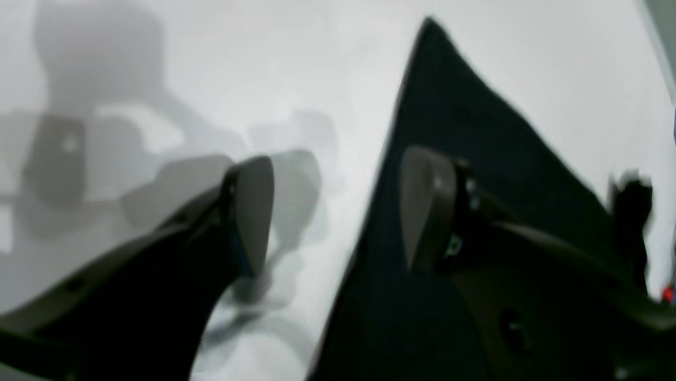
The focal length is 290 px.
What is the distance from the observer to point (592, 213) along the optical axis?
13.40 inches

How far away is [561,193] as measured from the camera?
1.005 ft

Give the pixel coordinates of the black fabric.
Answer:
(448, 133)

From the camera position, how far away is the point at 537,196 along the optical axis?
28.5 centimetres

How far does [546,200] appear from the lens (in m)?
0.294
